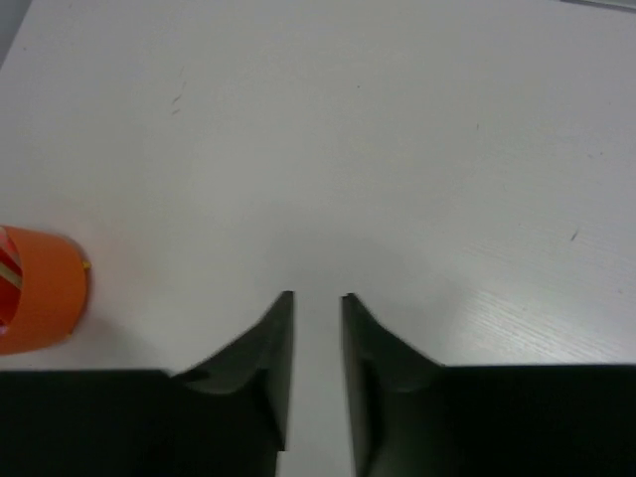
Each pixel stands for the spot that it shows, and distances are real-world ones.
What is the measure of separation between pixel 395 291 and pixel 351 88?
0.22 m

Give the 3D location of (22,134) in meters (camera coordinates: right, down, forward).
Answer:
(-0.449, -0.161, 0.573)

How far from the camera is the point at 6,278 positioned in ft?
1.37

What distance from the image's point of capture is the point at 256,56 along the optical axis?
0.47 meters

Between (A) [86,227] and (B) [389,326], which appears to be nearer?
(B) [389,326]

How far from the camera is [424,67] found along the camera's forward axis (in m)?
0.40

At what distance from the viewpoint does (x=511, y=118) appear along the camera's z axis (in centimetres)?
37.0

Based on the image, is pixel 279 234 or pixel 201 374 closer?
pixel 201 374

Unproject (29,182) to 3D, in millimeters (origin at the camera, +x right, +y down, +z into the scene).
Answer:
(-423, -88, 553)

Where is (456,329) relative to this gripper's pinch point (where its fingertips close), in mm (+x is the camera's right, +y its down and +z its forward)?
(123, 57, 207)

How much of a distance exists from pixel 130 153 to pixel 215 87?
14.1cm

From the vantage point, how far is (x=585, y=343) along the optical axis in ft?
1.06

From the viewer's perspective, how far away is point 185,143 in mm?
480

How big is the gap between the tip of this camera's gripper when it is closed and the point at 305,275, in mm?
258

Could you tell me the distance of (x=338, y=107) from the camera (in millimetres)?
425

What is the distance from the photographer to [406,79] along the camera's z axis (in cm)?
40.8

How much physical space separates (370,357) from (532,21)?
0.43 meters

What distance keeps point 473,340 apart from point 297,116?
0.971ft

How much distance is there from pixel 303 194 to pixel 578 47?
29.8cm

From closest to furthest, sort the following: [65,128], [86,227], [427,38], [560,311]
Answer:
[560,311]
[427,38]
[86,227]
[65,128]

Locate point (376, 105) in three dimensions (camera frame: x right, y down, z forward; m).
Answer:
(0.054, -0.146, 0.413)

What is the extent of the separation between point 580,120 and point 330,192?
24.2cm

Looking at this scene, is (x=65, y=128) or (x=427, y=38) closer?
(x=427, y=38)

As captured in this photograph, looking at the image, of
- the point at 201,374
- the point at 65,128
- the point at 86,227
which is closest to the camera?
the point at 201,374

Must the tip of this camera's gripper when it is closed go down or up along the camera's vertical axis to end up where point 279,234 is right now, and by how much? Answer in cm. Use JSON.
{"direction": "up", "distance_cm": 3.2}

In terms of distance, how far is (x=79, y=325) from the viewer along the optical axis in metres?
0.48

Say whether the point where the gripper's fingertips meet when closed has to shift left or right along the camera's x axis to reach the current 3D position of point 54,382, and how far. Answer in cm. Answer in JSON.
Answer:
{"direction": "left", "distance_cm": 2.1}
